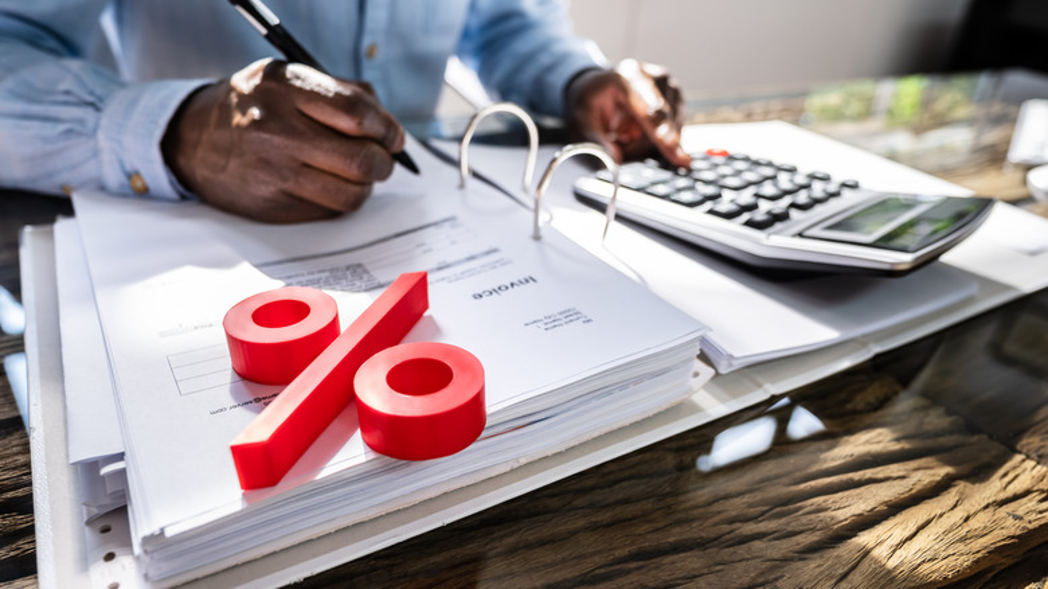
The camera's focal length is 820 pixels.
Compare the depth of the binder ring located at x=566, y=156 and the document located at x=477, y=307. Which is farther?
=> the binder ring
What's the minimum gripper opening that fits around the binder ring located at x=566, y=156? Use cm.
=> 4.7 centimeters
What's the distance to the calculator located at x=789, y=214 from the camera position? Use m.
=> 0.370 meters
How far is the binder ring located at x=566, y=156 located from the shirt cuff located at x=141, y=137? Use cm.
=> 20.5 centimeters
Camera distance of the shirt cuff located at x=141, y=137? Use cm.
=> 39.2 centimeters
